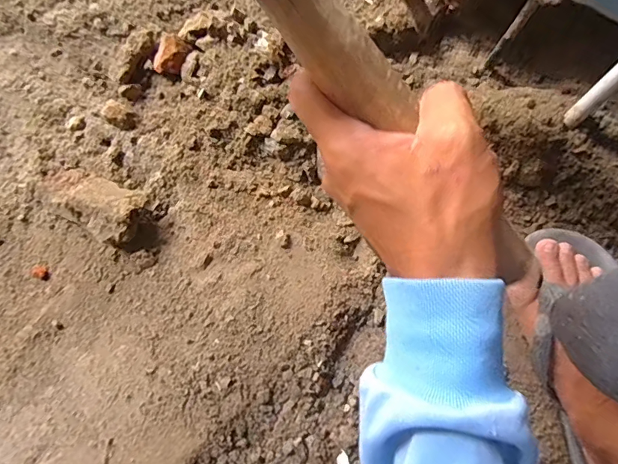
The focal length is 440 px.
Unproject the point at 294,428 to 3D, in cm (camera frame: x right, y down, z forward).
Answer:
(-1.4, 18.9, 42.4)

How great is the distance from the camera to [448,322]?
19.3cm

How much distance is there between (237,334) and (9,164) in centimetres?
31.5

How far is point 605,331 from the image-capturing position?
0.281 meters

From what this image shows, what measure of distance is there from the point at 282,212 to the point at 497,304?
310 millimetres

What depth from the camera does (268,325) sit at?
44.1 cm

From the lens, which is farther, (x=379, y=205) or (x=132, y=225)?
(x=132, y=225)

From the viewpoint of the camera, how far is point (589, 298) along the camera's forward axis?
0.291 m

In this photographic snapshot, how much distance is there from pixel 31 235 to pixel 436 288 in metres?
0.442

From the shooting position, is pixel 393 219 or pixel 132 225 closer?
pixel 393 219

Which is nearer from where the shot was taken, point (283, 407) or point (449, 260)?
point (449, 260)

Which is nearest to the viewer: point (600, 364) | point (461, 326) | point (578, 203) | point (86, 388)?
point (461, 326)

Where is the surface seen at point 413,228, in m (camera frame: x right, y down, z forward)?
(0.047, -0.002, 0.197)

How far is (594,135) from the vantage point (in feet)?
1.540

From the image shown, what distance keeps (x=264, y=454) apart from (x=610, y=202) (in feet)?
1.459

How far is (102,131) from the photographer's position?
504 millimetres

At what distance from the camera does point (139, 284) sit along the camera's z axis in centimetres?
45.5

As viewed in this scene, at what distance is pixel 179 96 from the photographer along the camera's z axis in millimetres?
528

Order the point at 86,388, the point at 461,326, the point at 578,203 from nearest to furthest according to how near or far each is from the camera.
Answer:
the point at 461,326 → the point at 86,388 → the point at 578,203

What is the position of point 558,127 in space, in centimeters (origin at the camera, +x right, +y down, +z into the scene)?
(26.5, -11.1, 46.8)

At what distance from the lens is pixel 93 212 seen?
440 millimetres

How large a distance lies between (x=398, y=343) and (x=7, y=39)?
56.4 centimetres

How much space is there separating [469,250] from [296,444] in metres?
0.309
